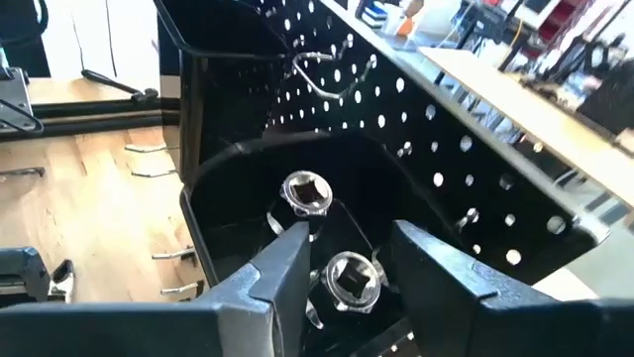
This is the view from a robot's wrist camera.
depth of the black bin @ (228, 188) (centimetres) ... 15.5
the spot at pixel (342, 97) to the black bin @ (228, 188) straight line (centimetres) ... 10.5
true distance the spot at pixel (284, 265) to the spot at pixel (390, 118) (centimetres) ... 13.4
the spot at pixel (200, 85) depth from viewpoint (centimetres) ... 20.8
the spot at pixel (284, 265) depth value (centimetres) ... 7.2
the spot at pixel (8, 82) to the spot at pixel (200, 85) dist (centimetres) ... 64.6
farther from camera (the spot at pixel (188, 112) vs the spot at pixel (8, 82)) ... spot at pixel (8, 82)
